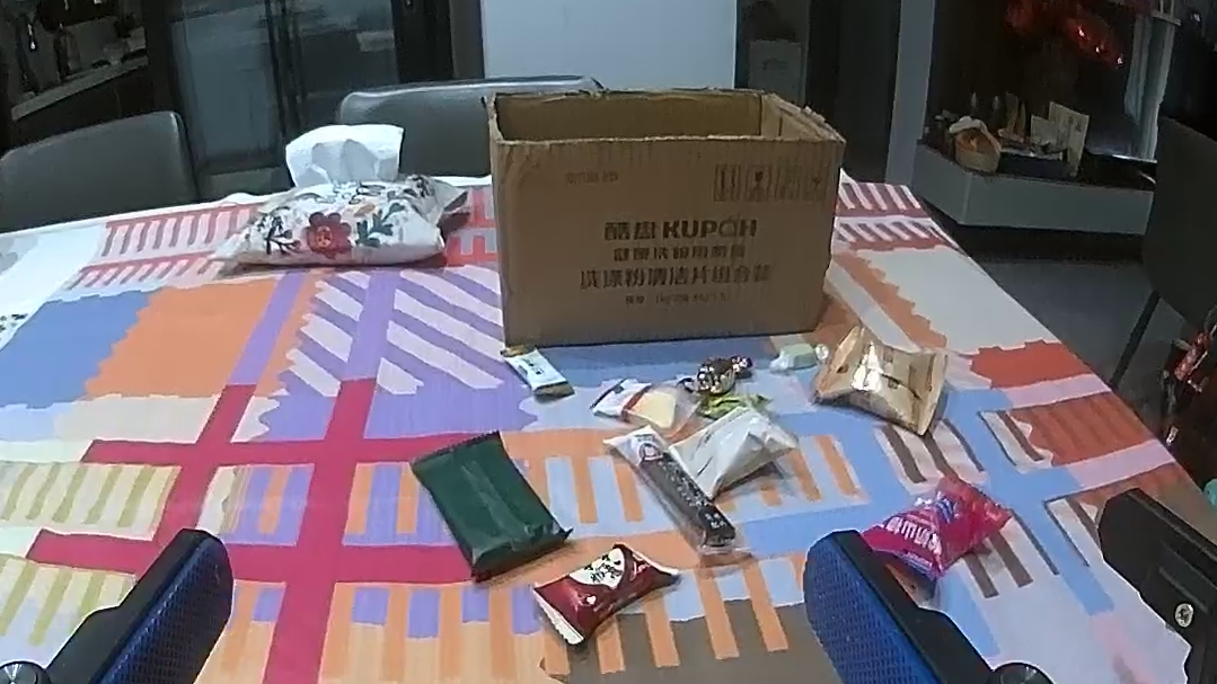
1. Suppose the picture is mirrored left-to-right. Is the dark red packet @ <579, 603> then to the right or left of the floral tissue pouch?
left
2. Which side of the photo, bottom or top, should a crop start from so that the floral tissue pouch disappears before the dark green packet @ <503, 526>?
top
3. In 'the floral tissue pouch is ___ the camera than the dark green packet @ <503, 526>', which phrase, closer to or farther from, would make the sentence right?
farther from
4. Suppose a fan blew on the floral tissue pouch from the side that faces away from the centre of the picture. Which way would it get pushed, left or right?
right
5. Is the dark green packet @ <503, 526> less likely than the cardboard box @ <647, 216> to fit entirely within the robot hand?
no
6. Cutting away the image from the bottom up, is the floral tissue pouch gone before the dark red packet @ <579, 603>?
no
